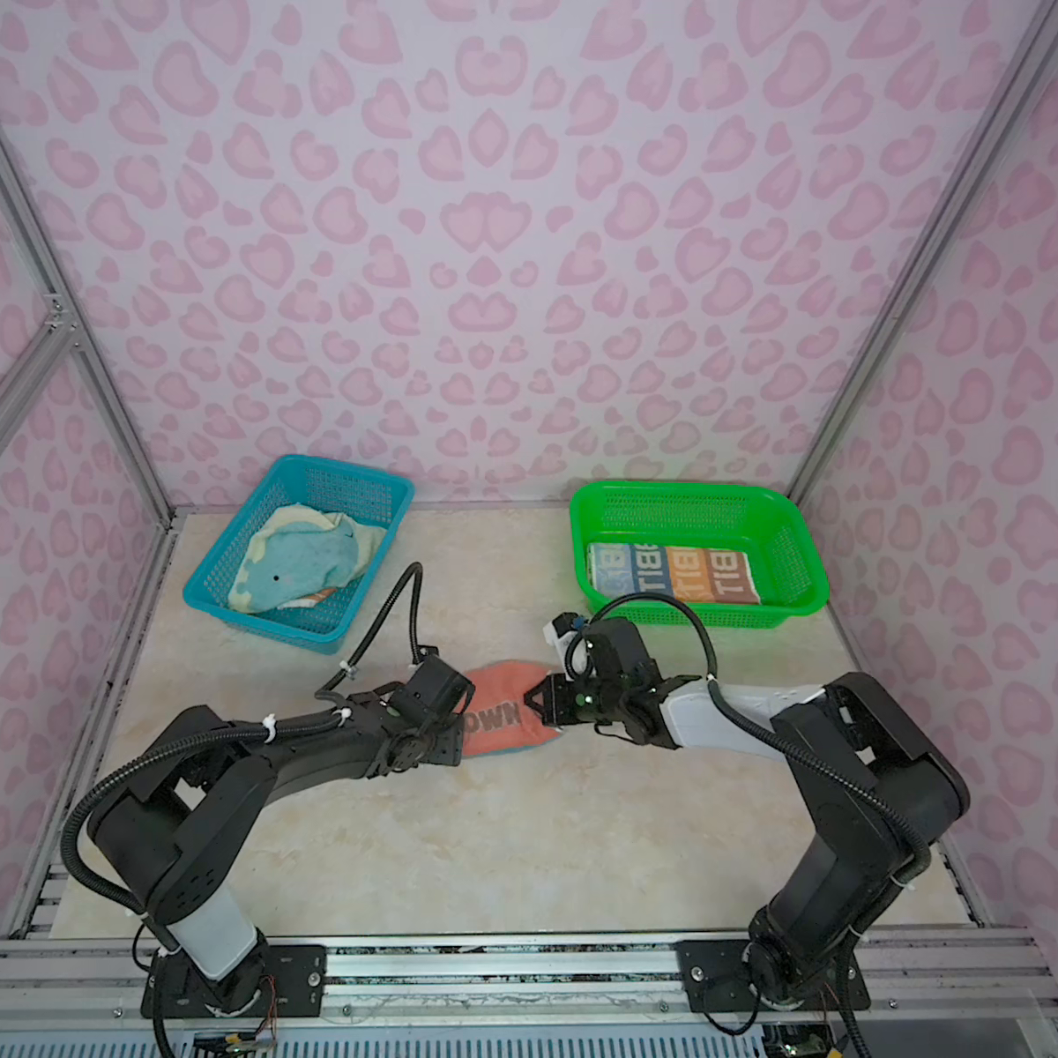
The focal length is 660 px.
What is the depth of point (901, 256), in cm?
91.5
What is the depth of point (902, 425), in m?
0.990
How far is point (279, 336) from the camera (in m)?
1.005
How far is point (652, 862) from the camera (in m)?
0.836
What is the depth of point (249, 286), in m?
0.947
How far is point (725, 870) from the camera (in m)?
0.831
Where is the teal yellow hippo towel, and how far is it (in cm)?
(304, 554), 109.4 cm
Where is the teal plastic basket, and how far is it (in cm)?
(381, 501), 115.6 cm
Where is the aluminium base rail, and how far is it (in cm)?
(471, 1000), 73.8 cm
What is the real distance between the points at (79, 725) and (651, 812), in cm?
84.7
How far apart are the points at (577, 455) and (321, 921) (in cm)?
83.3
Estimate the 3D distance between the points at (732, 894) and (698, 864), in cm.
4.8
